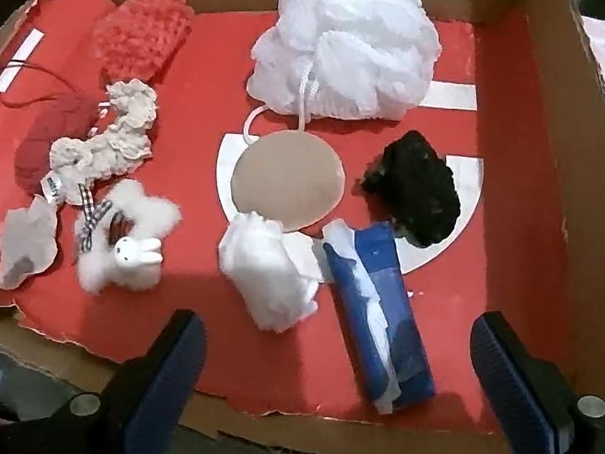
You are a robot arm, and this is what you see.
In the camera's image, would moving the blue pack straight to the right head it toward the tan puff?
No.
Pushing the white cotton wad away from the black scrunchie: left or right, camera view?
Left.
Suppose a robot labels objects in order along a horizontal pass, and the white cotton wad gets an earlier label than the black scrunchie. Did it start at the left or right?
Left.
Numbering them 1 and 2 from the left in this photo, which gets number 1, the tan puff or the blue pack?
The tan puff.
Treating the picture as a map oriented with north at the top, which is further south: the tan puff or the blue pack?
The blue pack.
